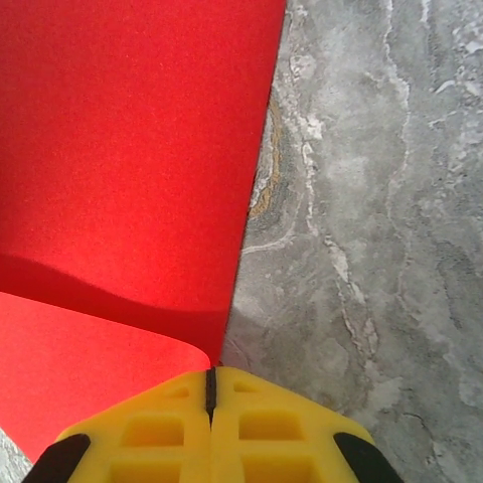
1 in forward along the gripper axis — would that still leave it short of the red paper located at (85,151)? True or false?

True

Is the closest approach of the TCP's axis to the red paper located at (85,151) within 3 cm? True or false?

False

